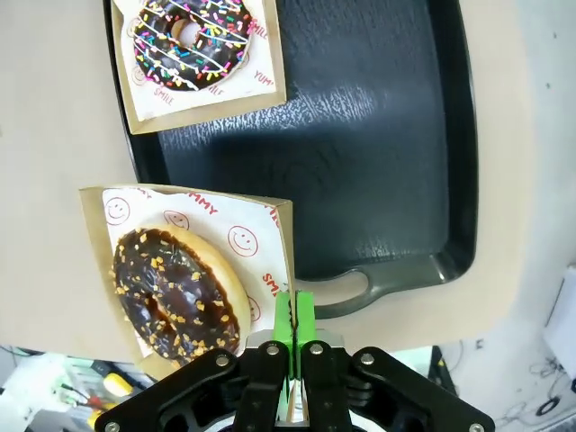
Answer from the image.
From the viewpoint of this photo, the black tray at 378,135 is 25.7 cm away.
In this image, the depth of the cardboard box at 274,210 is roughly 13.8 cm.
Pixel 163,169 and the choc donut at 177,295 differ in depth, and the closer of them is the choc donut at 177,295.
